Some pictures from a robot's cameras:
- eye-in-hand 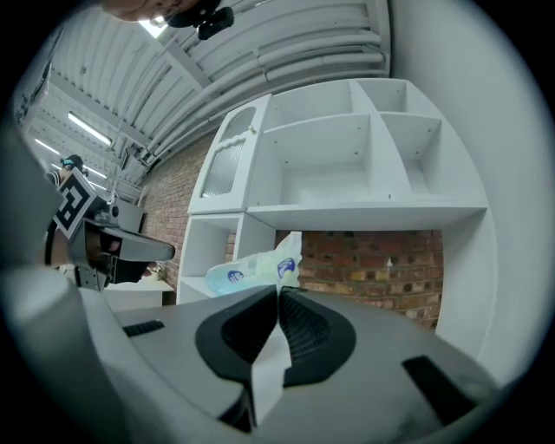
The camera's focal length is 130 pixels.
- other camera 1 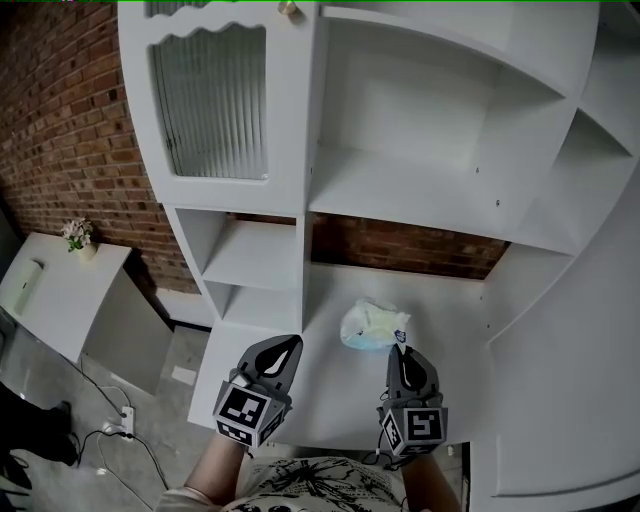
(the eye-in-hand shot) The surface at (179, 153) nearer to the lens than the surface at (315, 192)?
No.

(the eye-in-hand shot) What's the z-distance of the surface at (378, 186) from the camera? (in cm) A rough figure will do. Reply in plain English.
The camera is 34 cm from the surface at (378, 186).

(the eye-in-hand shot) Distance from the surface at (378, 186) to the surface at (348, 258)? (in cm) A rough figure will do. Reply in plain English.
Roughly 30 cm.

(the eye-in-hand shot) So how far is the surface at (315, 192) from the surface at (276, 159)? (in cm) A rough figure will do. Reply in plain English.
Close to 22 cm.

